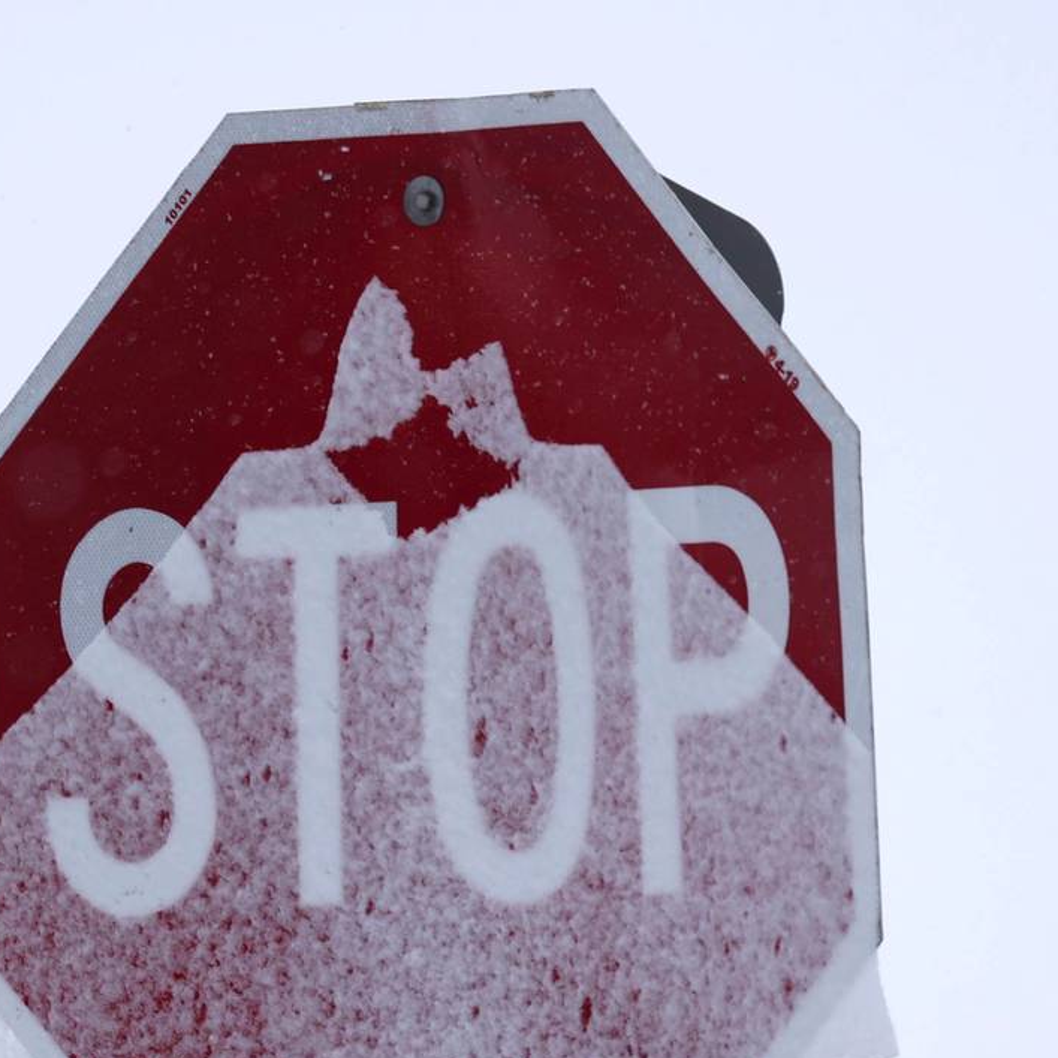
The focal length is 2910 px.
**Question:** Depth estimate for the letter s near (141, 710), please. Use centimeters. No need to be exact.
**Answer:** Somewhere near 179 centimeters.

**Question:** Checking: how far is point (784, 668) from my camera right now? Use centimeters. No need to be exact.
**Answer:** Estimated at 171 centimeters.

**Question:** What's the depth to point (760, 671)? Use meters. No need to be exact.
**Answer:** It's 1.72 meters away.

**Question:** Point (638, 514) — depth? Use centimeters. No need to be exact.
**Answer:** Close to 174 centimeters.

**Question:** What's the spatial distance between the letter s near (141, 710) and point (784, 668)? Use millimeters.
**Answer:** 396 millimeters or so.

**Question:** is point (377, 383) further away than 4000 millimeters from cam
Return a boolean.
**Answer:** false

